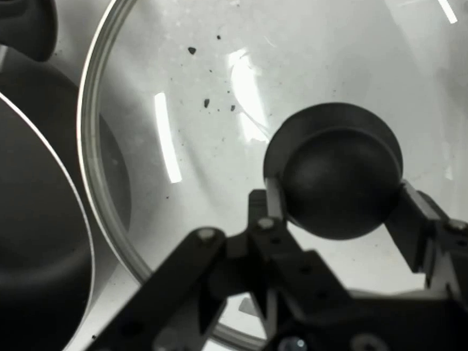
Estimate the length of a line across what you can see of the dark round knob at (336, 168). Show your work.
True size ≈ 5.9 cm
Endpoints: (302, 110), (372, 229)
Apparent size = √((372 − 302)² + (229 − 110)²) = 138 px
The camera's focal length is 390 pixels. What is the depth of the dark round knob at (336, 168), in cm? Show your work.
Depth = focal length × true size / apparent size = 390 × 5.9 / 138 = 16.7 cm
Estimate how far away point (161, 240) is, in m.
0.35
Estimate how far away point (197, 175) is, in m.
0.33
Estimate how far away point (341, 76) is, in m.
0.30
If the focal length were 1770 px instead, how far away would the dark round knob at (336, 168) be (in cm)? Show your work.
Depth = focal length × true size / apparent size = 1770 × 5.9 / 138 = 75.7 cm
